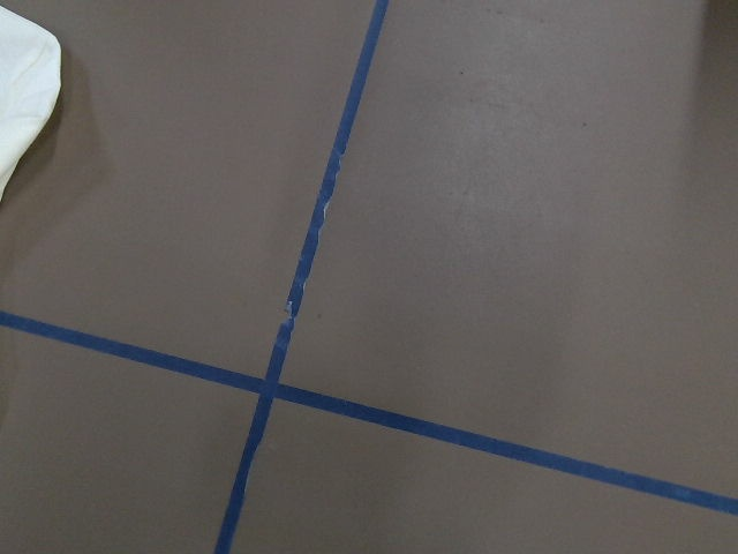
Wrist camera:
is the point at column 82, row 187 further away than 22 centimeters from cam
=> yep
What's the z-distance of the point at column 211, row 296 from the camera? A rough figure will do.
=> about 38 centimeters
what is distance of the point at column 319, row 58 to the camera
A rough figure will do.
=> about 42 centimeters
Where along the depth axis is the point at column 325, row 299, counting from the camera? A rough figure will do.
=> about 38 centimeters
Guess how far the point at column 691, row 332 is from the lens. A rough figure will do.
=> about 37 centimeters
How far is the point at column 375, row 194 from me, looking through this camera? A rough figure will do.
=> about 39 centimeters
